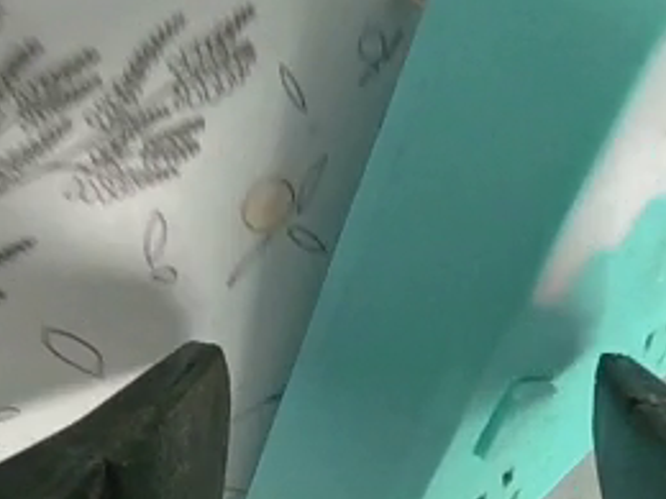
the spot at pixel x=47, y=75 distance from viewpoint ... 4.8 in.
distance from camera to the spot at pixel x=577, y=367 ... 6.0 in.
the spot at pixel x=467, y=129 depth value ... 4.7 in.
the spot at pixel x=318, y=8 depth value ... 5.5 in.
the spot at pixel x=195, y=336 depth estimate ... 6.2 in.
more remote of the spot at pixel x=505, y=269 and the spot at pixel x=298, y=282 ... The spot at pixel x=298, y=282.
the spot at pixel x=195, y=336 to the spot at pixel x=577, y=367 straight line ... 2.3 in.
